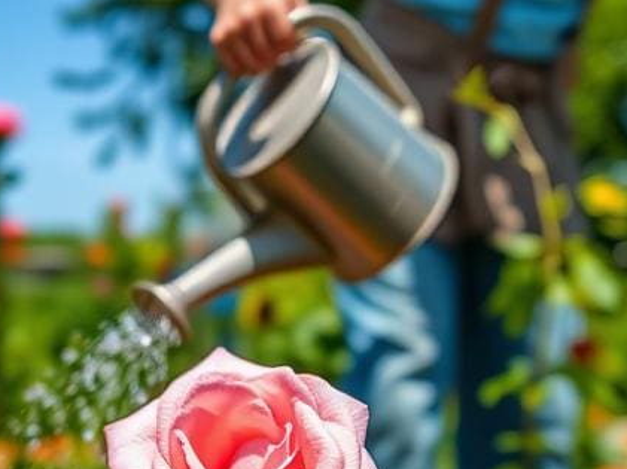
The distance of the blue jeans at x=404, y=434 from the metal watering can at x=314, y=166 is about 2.4 feet.
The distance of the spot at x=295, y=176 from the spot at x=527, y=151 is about 2.5 feet.
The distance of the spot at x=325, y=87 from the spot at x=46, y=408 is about 1.3 feet.
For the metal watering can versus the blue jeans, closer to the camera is the metal watering can.
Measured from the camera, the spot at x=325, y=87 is 5.9 feet away.
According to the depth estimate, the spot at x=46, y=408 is 5.7 feet from the camera.
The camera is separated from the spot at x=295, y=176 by 6.0 feet.
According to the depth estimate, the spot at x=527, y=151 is 8.1 feet from the camera.
